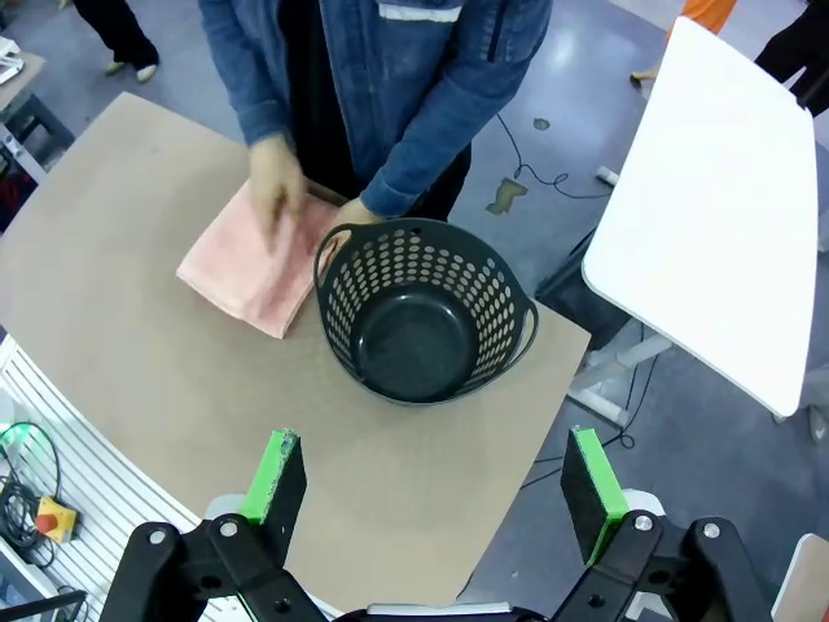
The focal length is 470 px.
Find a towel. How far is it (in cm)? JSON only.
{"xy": [261, 285], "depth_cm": 69.9}
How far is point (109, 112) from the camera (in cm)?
87.8
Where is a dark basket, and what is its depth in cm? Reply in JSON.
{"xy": [424, 307], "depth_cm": 76.3}
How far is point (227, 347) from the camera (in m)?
0.727
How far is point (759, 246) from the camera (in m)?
0.885
